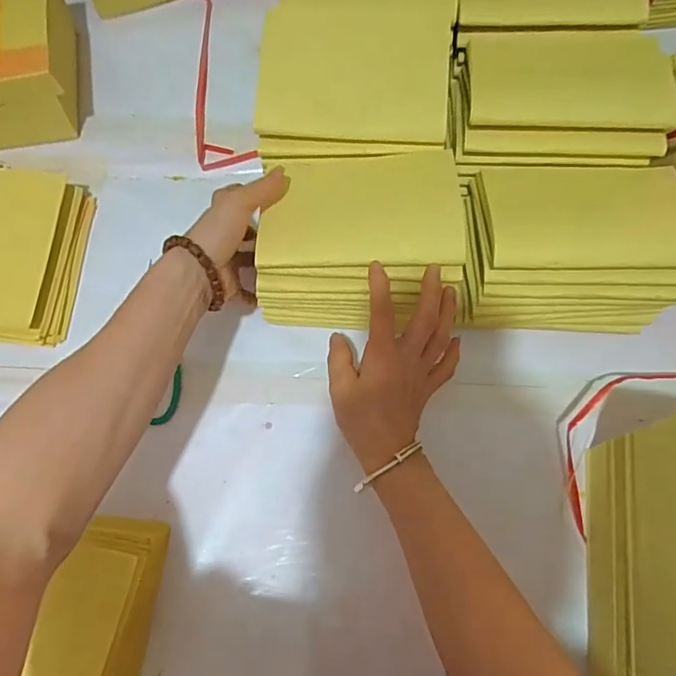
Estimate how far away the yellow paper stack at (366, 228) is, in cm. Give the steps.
Edges: (255, 241), (466, 241)
Actual size ≈ 18.3 cm
Size in the image = 466 − 255 = 211 px
Focal length ≈ 530 px
Depth = focal length × actual size ÷ size in the image = 530 × 18.3 ÷ 211 = 46.0 cm
